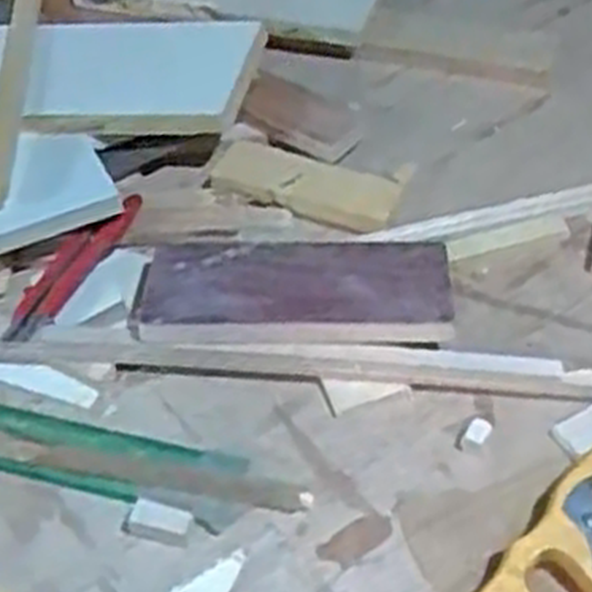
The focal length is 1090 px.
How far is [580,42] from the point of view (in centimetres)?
99.7

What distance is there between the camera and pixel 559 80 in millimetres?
958

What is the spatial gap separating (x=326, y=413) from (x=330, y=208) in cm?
18.5

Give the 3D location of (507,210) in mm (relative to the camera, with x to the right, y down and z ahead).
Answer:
(164, -67, 839)

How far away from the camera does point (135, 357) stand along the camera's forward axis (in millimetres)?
755

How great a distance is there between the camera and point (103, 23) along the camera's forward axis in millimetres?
1004

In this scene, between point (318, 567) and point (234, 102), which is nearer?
point (318, 567)

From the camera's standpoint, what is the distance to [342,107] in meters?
0.924

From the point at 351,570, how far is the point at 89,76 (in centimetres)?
54.3

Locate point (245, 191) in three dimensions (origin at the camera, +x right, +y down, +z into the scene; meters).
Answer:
(-0.040, -0.083, 0.857)

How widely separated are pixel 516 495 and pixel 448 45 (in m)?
0.472

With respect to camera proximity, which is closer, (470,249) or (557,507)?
(557,507)

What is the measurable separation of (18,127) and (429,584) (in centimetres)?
48.4

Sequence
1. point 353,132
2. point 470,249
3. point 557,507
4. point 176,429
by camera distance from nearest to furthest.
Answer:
point 557,507 → point 176,429 → point 470,249 → point 353,132

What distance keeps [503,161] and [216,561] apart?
413 millimetres

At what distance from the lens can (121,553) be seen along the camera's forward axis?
67.7 centimetres

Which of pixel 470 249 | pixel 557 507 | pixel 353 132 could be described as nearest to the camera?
pixel 557 507

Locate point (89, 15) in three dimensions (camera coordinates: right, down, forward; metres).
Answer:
(-0.197, -0.268, 1.031)

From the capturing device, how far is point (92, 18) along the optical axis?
1.025 m

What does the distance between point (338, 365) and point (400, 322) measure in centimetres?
5.2

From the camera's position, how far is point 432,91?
37.67 inches

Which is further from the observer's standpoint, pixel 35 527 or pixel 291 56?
pixel 291 56

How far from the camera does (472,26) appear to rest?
1020mm
